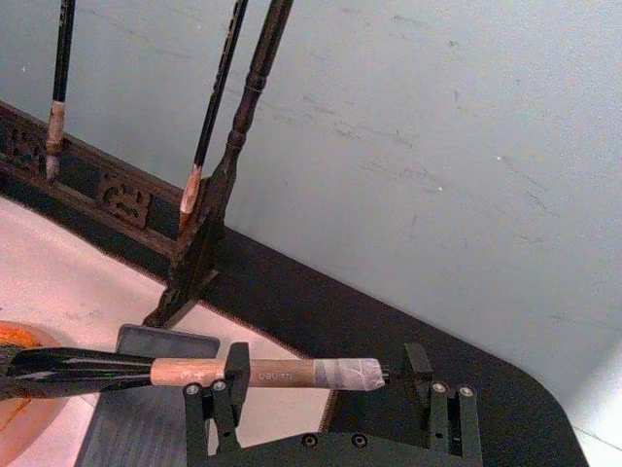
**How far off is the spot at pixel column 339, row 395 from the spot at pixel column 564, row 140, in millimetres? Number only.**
315

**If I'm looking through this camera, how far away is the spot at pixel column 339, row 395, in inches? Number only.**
12.5

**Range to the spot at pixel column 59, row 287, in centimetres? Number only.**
30.6

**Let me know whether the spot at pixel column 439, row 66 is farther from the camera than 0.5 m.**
nope

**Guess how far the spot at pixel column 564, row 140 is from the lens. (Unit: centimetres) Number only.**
36.2

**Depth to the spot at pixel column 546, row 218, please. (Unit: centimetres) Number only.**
39.0

